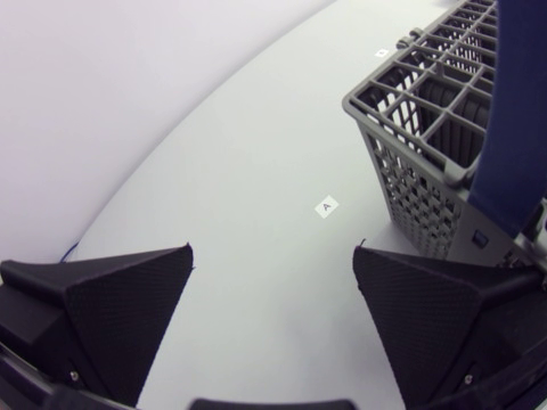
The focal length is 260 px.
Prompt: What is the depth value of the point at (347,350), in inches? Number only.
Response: 6.1

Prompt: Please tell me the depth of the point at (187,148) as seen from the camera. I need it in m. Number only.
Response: 0.400

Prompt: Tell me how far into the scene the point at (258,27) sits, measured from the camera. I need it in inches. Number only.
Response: 17.4

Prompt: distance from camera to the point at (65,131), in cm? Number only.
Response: 36.5

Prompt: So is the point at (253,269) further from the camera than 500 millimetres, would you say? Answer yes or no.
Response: no

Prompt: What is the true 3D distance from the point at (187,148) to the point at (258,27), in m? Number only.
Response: 0.296

